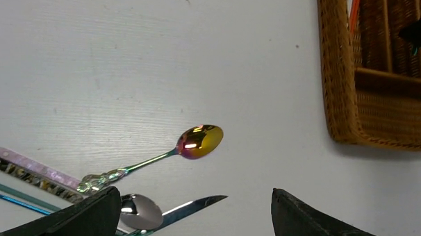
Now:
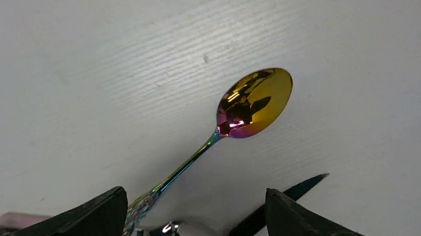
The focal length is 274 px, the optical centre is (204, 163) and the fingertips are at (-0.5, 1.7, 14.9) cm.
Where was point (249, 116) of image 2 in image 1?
[200, 143]
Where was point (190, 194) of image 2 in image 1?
[146, 180]
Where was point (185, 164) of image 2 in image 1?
[150, 161]
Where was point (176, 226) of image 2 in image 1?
[134, 197]
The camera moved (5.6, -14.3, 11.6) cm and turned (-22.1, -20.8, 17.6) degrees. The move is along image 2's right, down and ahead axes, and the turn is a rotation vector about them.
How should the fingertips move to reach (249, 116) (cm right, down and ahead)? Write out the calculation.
Same point in image 1: (200, 143)
Lens distortion: small
Without the rotation = (200, 143) rotated by (22.1, 20.8, -17.6) degrees = (283, 9)
Shift in y = 9 - 116 = -107 px
Pixels from centre = 9 - 163 = -154 px
Depth = (focal length × move down - pixels from centre × move ahead) / shift = (274 × (-14.3) - (-154) × 11.6) / (-107) = (-3918.2 - (-1786.4)) / (-107) = -2131.8 / (-107) = 19.9 cm
Right of the camera = (x - centre x) × depth / focal length = (249 - 204) × 19.9 / 274 = 3.3 cm
Down from the camera = (y - centre y) × depth / focal length = (116 - 163) × 19.9 / 274 = -3.4 cm
Offset = (right, down, depth) - fingertips = (3.3, -3.4, 19.9) - (-0.5, 1.7, 14.9) = (3.8, -5.1, 5.0) cm
Between the fingers? no
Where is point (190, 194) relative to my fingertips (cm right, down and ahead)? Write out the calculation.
Same point in image 1: (146, 180)
Lens distortion: small
Without the rotation = (146, 180) rotated by (22.1, 20.8, -17.6) degrees = (237, 74)
Shift in y = 74 - 194 = -120 px
Pixels from centre = 74 - 163 = -89 px
Depth = (focal length × move down - pixels from centre × move ahead) / shift = (274 × (-14.3) - (-89) × 11.6) / (-120) = (-3918.2 - (-1032.4)) / (-120) = -2885.8 / (-120) = 24.0 cm
Right of the camera = (x - centre x) × depth / focal length = (190 - 204) × 24.0 / 274 = -1.2 cm
Down from the camera = (y - centre y) × depth / focal length = (194 - 163) × 24.0 / 274 = 2.7 cm
Offset = (right, down, depth) - fingertips = (-1.2, 2.7, 24.0) - (-0.5, 1.7, 14.9) = (-0.7, 1.0, 9.1) cm
Between the fingers? no
